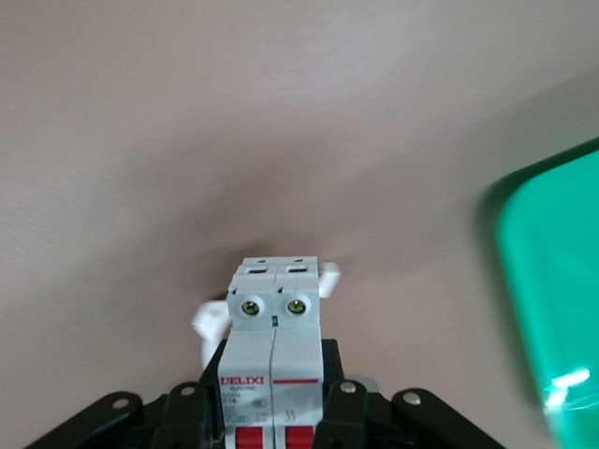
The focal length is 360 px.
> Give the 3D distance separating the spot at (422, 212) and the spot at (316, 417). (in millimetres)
178
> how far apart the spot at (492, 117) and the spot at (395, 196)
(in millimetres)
84
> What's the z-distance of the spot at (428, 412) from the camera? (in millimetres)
101
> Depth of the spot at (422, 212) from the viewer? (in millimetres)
263
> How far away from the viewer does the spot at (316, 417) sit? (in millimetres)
126
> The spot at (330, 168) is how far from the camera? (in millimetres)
252
